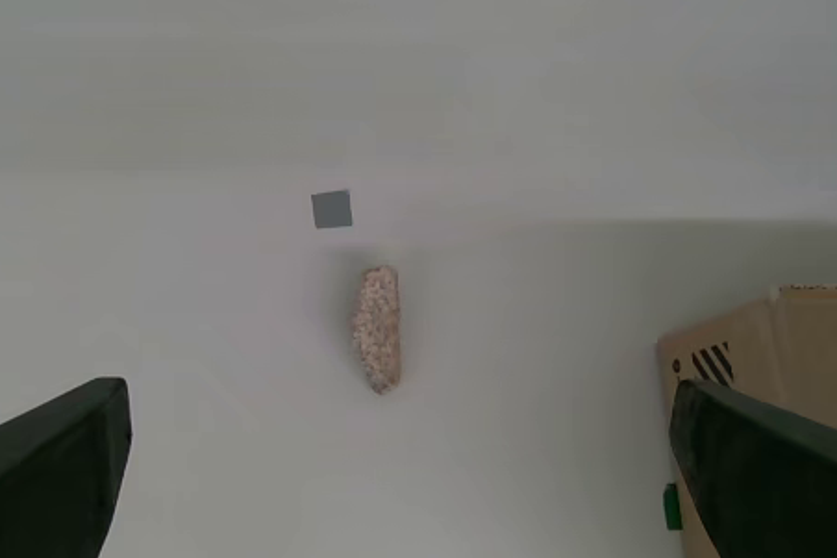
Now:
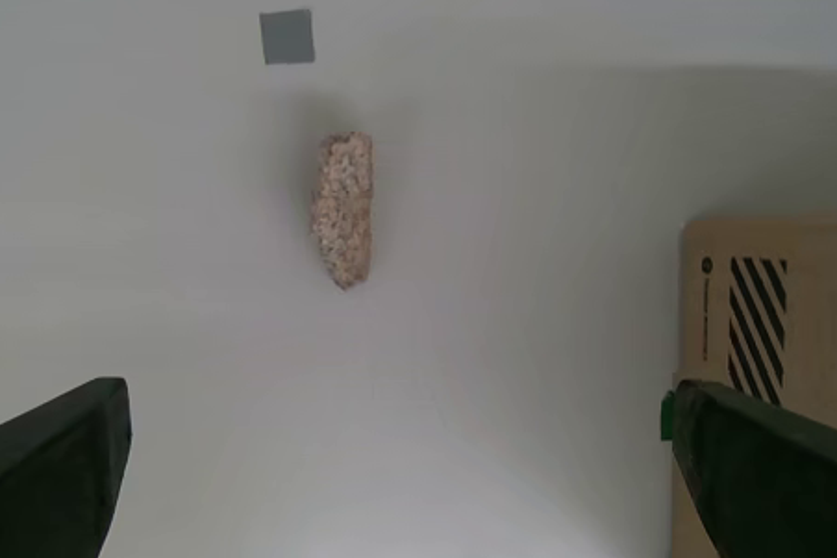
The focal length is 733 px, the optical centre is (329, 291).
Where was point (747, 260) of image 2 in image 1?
[702, 351]
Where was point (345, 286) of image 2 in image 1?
[380, 389]
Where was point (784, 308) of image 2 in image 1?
[732, 378]
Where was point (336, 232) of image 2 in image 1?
[372, 340]
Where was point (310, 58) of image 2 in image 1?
[349, 222]
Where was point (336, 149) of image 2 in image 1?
[369, 276]
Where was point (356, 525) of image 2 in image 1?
out of view
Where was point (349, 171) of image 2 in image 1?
[380, 293]
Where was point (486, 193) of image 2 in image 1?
[490, 319]
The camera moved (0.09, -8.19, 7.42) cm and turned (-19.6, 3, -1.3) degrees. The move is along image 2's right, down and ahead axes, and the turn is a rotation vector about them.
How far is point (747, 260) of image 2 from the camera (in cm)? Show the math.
In image 1: (702, 351)
Lens distortion: small
Without the rotation = (702, 351) rotated by (19.6, -3, 1.3) degrees = (666, 106)
Shift in y = 106 - 260 = -154 px
Pixels from centre = 106 - 291 = -185 px
Depth = (focal length * move down - pixels from centre * move ahead) / shift = (733 * (-8.19) - (-185) * 7.42) / (-154) = (-6003.27 - (-1372.7)) / (-154) = -4630.57 / (-154) = 30.1 cm
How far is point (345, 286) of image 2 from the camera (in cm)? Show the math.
In image 1: (380, 389)
Lens distortion: small
Without the rotation = (380, 389) rotated by (19.6, -3, 1.3) degrees = (342, 136)
Shift in y = 136 - 286 = -150 px
Pixels from centre = 136 - 291 = -155 px
Depth = (focal length * move down - pixels from centre * move ahead) / shift = (733 * (-8.19) - (-155) * 7.42) / (-150) = (-6003.27 - (-1150.1)) / (-150) = -4853.17 / (-150) = 32.4 cm
